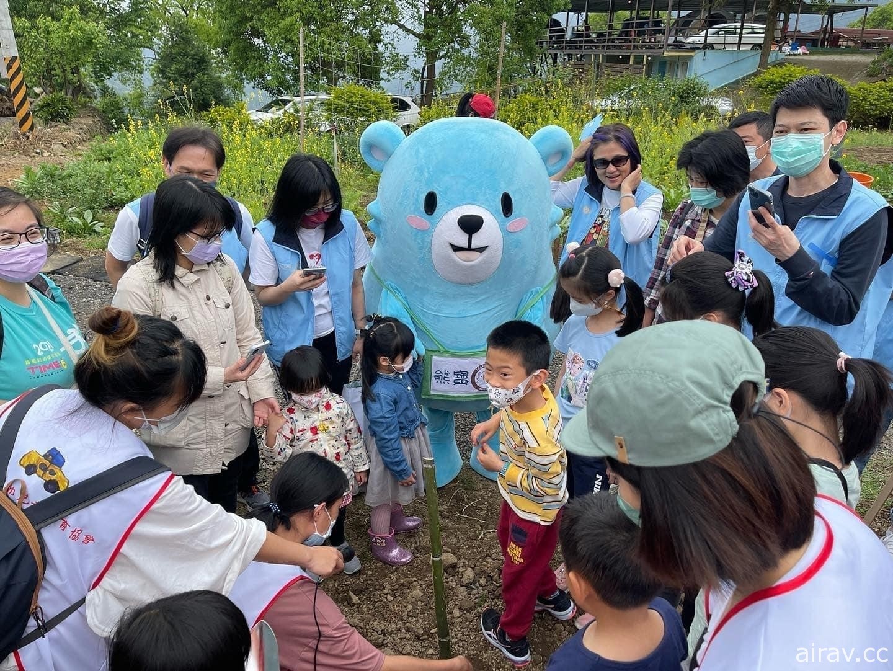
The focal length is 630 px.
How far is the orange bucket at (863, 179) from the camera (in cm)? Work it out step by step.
Opposite edges: (849, 171), (873, 183)
Actual size ≈ 14.3 cm
Size in the image = √((873 − 849)² + (183 − 171)²) = 27 px
Depth = focal length × actual size ÷ size in the image = 630 × 14.3 ÷ 27 = 333.7 cm
